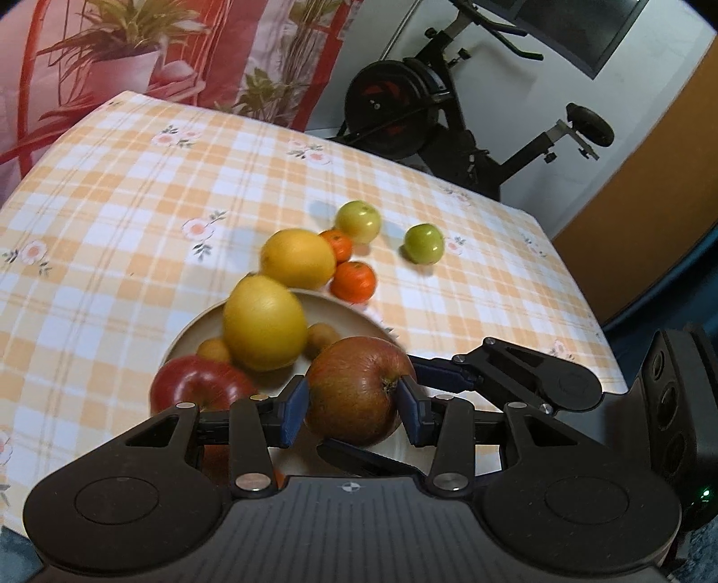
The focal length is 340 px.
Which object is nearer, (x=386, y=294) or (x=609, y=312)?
(x=386, y=294)

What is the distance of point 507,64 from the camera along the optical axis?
3.574ft

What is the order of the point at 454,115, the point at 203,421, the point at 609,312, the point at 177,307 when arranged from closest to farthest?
1. the point at 203,421
2. the point at 177,307
3. the point at 609,312
4. the point at 454,115

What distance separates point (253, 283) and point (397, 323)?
0.157m

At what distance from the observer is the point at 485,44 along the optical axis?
1.095m

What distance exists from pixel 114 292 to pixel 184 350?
90 mm

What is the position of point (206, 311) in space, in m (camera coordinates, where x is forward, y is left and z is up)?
(0.211, 0.097, -0.006)

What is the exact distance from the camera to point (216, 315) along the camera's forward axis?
0.710ft

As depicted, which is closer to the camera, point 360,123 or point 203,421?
point 203,421

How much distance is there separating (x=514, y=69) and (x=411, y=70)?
48.3 cm

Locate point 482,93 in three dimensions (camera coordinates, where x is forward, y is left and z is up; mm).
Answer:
(1236, -601, 963)

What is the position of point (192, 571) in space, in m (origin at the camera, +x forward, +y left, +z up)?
(0.034, 0.024, -0.040)

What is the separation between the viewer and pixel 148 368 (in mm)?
198

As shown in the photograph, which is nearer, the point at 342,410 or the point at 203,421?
the point at 203,421

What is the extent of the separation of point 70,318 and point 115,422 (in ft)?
0.297

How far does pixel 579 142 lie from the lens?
0.892 metres

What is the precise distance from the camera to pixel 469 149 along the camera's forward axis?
3.413 feet

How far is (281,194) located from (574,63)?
149.1 cm

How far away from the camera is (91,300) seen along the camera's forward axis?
0.663 ft

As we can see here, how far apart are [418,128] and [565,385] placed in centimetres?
135.0

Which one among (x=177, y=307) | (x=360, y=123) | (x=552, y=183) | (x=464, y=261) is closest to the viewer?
(x=177, y=307)

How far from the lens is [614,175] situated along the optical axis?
2.153 ft

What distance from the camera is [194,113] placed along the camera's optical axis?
1.329 feet
